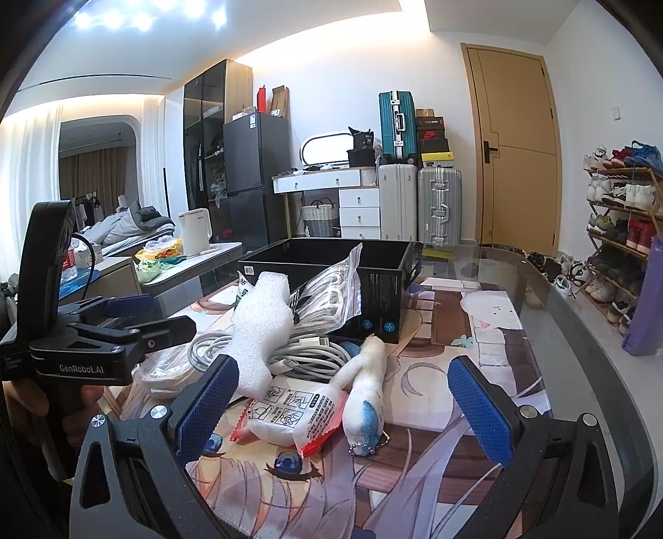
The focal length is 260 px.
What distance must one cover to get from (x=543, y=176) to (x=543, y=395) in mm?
2625

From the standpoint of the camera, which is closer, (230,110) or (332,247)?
(332,247)

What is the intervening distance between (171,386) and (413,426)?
0.601 feet

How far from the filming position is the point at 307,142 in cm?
231.1

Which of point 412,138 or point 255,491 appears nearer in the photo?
point 255,491

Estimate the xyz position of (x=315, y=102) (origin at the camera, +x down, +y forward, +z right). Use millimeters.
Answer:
(-1954, 2154, -304)

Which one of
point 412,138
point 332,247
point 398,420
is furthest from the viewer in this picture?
point 412,138

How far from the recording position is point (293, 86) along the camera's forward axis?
2.133 metres

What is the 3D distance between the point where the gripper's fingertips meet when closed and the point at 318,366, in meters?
0.046

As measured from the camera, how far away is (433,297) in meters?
0.332

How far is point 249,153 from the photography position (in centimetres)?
212.0

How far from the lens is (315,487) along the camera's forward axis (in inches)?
4.29

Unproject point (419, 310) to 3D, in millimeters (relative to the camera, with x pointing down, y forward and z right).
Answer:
(28, 298, 91)

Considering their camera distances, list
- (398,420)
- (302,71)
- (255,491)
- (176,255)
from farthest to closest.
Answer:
(302,71)
(176,255)
(398,420)
(255,491)

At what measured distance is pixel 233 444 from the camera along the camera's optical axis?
133 mm

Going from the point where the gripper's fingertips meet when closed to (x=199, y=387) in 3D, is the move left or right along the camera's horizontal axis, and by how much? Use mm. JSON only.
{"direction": "left", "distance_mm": 53}

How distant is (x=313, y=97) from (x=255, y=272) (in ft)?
9.029

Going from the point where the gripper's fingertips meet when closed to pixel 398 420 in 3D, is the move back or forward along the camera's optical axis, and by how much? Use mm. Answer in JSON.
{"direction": "forward", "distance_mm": 25}

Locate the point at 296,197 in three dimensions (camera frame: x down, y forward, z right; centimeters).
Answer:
(-91.9, 247.4, -49.5)

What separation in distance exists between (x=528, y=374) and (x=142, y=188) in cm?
406.2

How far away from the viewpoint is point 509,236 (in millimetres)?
2086

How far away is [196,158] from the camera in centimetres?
242.1

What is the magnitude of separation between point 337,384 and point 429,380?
0.263 ft

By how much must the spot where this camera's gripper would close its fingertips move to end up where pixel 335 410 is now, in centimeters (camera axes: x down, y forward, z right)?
(3.9, 1.4, -0.6)

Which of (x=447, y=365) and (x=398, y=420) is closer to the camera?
(x=398, y=420)

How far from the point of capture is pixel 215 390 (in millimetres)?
81

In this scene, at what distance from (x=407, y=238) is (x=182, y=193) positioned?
9.207 ft
